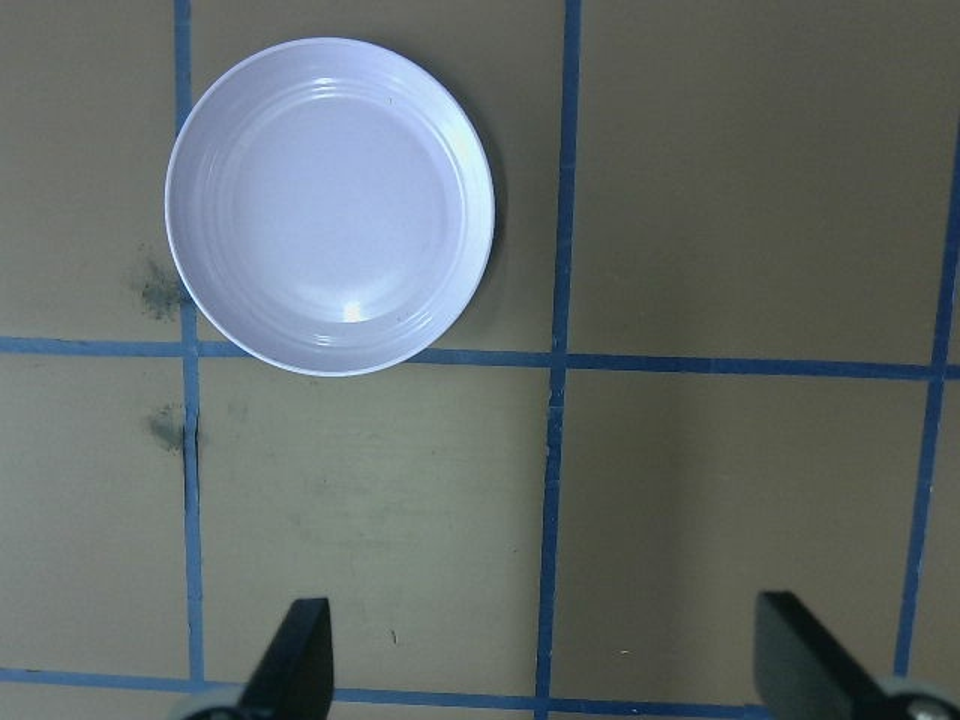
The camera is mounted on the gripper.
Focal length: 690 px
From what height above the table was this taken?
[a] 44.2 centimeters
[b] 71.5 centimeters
[a]
